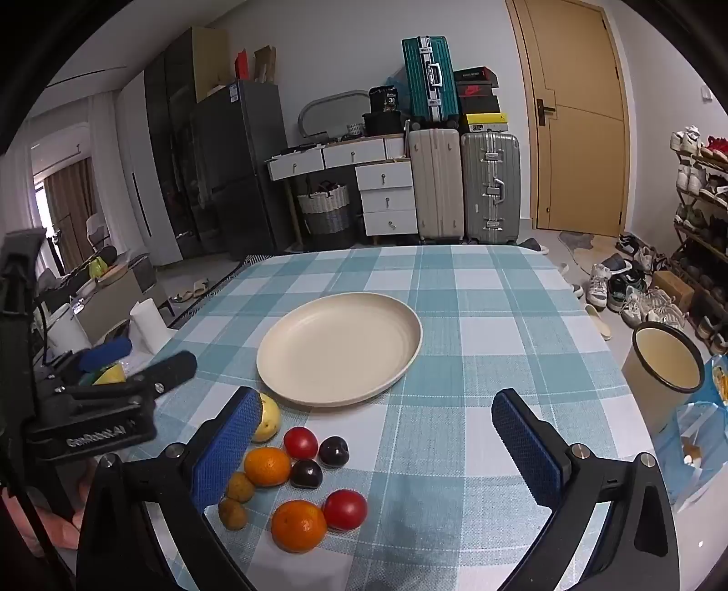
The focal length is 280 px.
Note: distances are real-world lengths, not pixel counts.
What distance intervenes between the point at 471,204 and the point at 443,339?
145.0cm

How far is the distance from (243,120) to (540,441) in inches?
85.78

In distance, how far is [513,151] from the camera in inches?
48.79

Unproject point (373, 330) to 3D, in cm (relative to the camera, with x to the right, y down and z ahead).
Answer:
(-0.5, 2.0, 35.9)

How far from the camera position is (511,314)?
0.35 m

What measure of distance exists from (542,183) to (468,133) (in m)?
0.83

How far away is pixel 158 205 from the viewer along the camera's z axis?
6.787 ft

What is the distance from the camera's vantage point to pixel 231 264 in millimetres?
2093

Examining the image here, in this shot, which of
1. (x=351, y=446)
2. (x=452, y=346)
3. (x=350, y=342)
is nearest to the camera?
(x=351, y=446)

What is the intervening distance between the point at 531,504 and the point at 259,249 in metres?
2.25

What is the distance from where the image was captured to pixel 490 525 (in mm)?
148

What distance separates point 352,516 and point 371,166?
5.660ft

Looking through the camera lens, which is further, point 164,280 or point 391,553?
point 164,280

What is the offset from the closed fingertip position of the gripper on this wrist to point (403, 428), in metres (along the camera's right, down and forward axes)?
(0.023, 0.066, 0.108)

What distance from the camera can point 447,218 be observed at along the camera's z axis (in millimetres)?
1608

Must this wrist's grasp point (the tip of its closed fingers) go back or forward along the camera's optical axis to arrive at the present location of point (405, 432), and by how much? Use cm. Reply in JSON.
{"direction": "forward", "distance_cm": 10.5}

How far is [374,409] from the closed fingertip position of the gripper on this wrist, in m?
0.14

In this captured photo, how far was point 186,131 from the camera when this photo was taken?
161.4 cm

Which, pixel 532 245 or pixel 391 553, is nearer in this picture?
pixel 391 553

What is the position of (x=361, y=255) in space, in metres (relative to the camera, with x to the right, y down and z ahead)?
(-0.033, -0.129, 0.594)

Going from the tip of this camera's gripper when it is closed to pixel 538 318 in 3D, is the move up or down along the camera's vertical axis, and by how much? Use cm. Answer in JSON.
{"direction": "up", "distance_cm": 3.2}

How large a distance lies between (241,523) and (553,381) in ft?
1.05

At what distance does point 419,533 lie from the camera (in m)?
0.15

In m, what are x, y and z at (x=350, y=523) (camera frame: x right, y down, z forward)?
(-0.018, 0.142, 0.151)

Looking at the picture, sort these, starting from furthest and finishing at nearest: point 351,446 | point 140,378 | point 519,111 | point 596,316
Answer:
point 519,111
point 596,316
point 351,446
point 140,378

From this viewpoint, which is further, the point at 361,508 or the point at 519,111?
the point at 519,111

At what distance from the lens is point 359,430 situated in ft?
0.80
